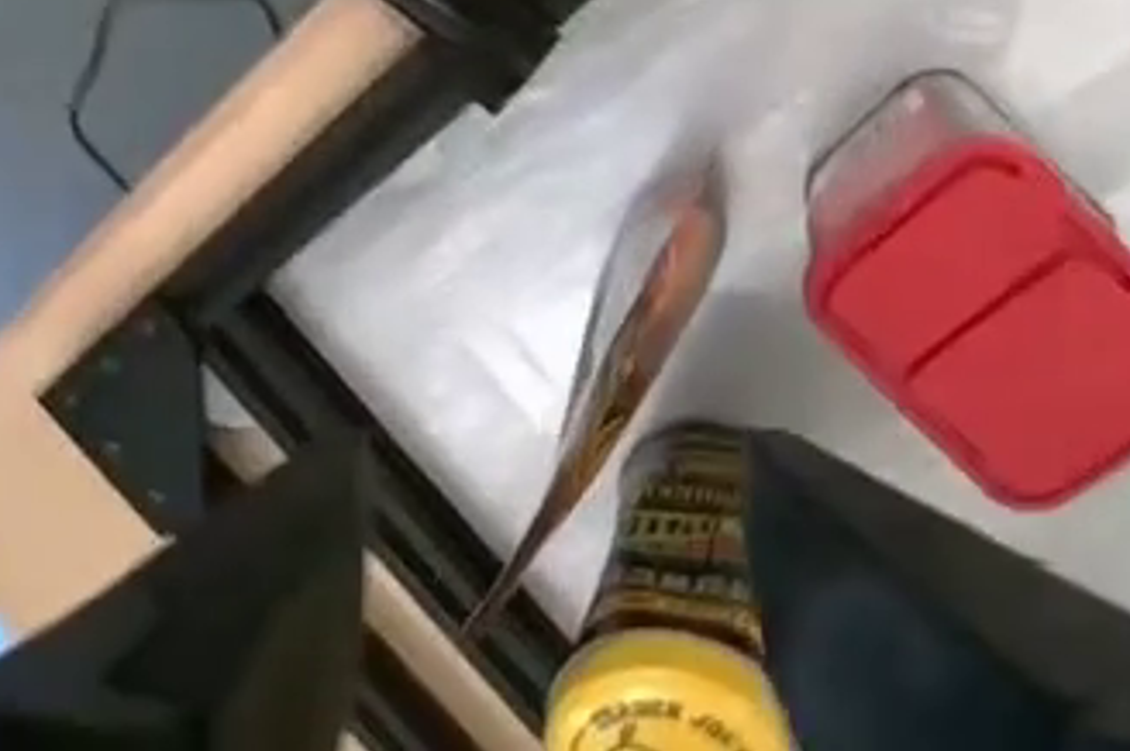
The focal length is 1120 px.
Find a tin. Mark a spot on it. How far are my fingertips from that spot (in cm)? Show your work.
Where the fingertips would meet: pixel (569, 488), depth ≈ 11.0 cm
Tin: pixel (1011, 335), depth ≈ 19.8 cm
Forward = object depth - fingertip depth = 19.8 - 11.0 = 8.8 cm
Right of the fingertips ≈ 8.7 cm
Down from the fingertips ≈ -1.1 cm
Distance = √(forward² + right² + down²) = √(8.8² + 8.7² + (-1.1)²) = 12.4 cm
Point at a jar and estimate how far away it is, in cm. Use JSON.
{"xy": [666, 694], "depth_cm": 21.3}
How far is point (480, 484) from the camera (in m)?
0.337
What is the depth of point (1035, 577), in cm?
7.4
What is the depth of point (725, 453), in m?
0.296
